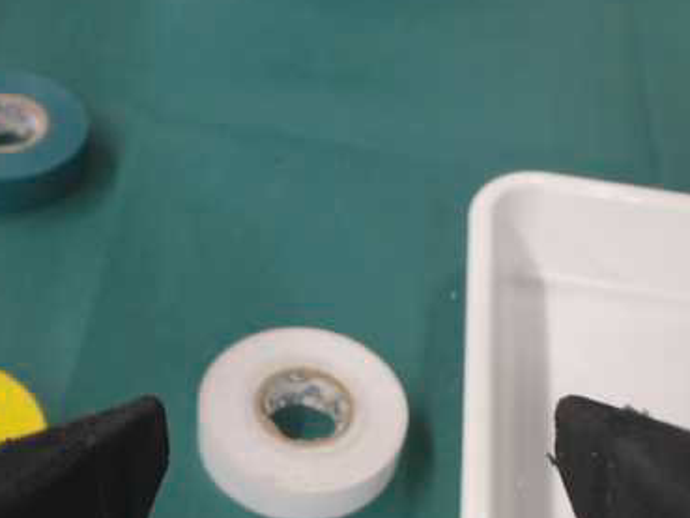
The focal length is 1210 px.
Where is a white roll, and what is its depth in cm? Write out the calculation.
Pixel: (292, 479)
Opposite edges: (199, 424), (406, 424)
Size in the image = 406 − 199 = 207 px
True size ≈ 7.4 cm
Depth = focal length × true size / size in the image = 1210 × 7.4 / 207 = 43.3 cm
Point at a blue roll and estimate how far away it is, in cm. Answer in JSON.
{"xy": [2, 137], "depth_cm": 52.3}
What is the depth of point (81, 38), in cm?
58.8
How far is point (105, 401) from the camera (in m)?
0.450
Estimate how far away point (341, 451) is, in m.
0.429
